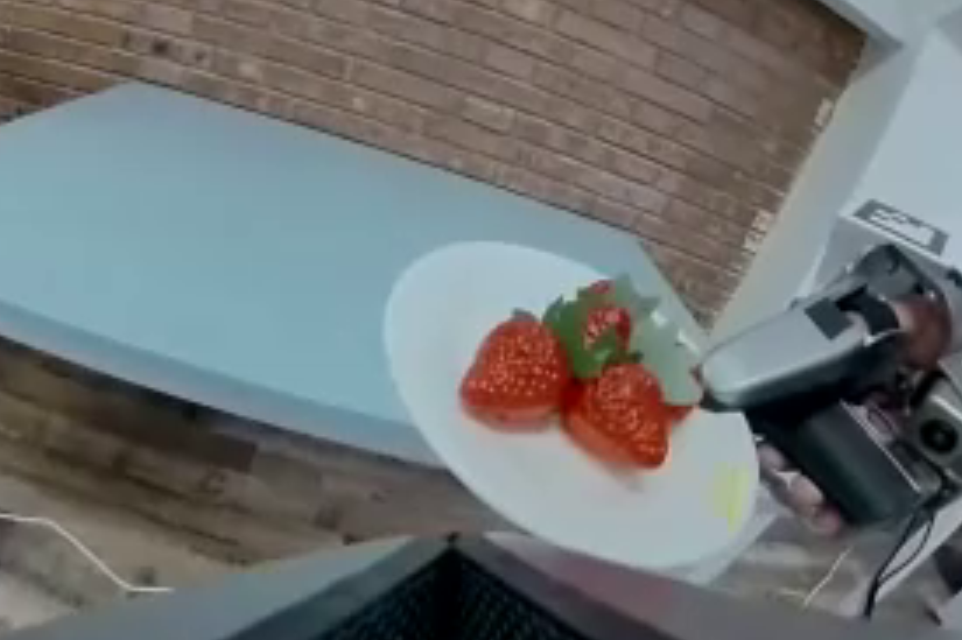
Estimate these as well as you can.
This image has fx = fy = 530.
Question: What width must the gripper clear to close on the strawberry at (x=512, y=382)? Give it in mm.
Answer: 30 millimeters

